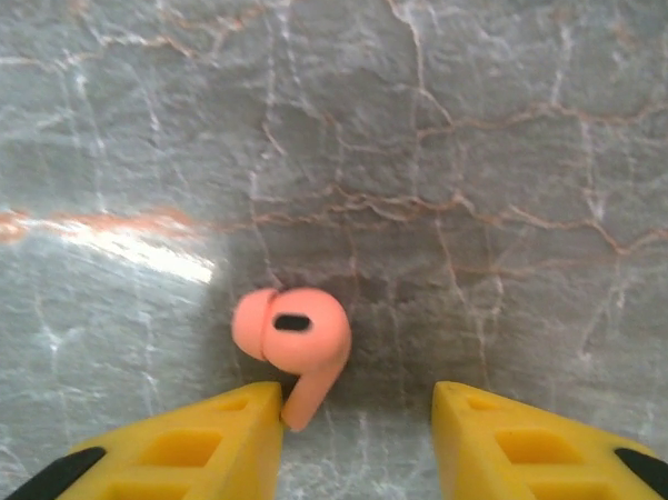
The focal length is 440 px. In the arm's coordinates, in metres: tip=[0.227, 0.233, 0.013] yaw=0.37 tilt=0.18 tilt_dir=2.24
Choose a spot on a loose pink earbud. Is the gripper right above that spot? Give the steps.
Loose pink earbud: pixel (296, 336)
Where the gripper would land: (358, 400)
Gap right in the picture ≈ -0.010 m
Gap up in the picture ≈ 0.021 m
Picture right, in the arm's axes = (cos(yaw), sin(yaw)) = (cos(0.37), sin(0.37)) = (0.932, 0.362)
Picture up, in the arm's axes = (-sin(yaw), cos(yaw)) = (-0.362, 0.932)
Move = gap right × picture right + gap up × picture up = -0.010 × (0.932, 0.362) + 0.021 × (-0.362, 0.932) = (-0.017, 0.016) m
Target = tip + move = (0.227, 0.233) + (-0.017, 0.016) = (0.210, 0.249) m
Length of the move = √((-0.017)² + 0.016²) = 0.023 m
Lined up (within 0.02 m)? 0.023 ≥ 0.02, so no
